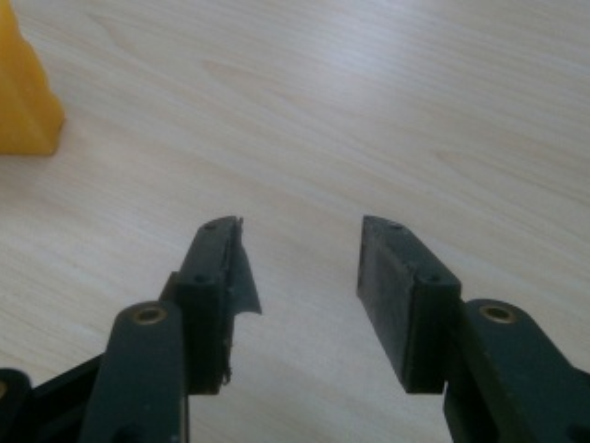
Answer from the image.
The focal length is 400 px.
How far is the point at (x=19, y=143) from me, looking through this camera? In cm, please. Around 18.3 cm.
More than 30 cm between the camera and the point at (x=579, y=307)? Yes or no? No.
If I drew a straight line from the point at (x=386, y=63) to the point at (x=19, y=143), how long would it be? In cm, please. Around 21.2 cm.
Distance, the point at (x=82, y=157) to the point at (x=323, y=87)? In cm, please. Around 14.0 cm.
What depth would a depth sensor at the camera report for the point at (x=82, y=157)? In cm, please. Around 19.5 cm.
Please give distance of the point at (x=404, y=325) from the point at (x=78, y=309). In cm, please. Around 14.0 cm.
